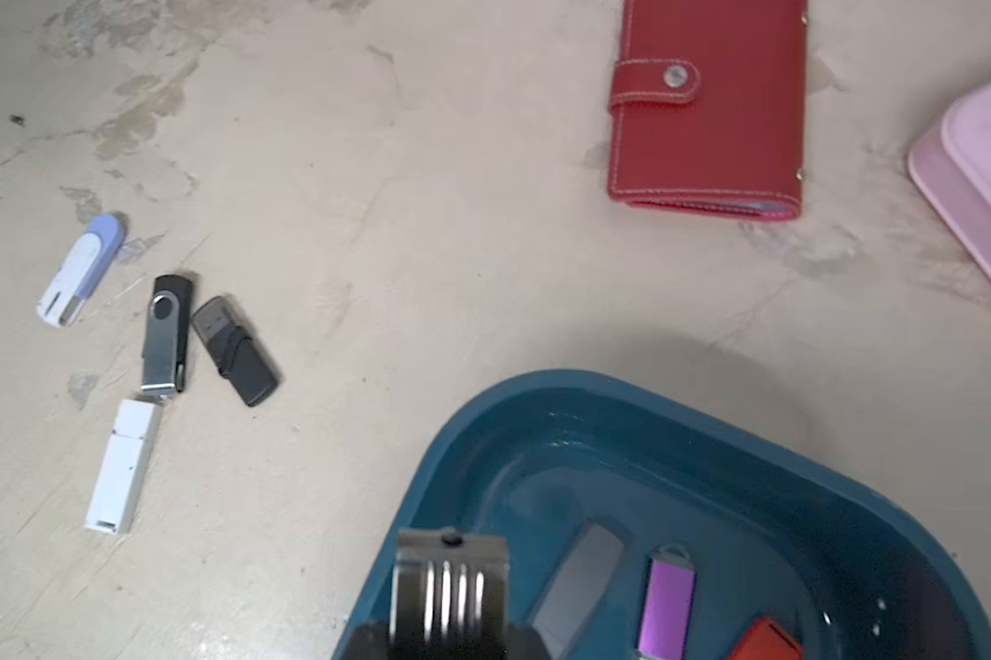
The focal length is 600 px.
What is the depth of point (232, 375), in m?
0.279
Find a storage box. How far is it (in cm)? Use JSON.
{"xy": [798, 499], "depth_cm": 19.1}
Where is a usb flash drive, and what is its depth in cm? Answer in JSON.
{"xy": [449, 581], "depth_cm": 8.9}
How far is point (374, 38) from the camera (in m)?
0.327
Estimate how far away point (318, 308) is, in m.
0.289
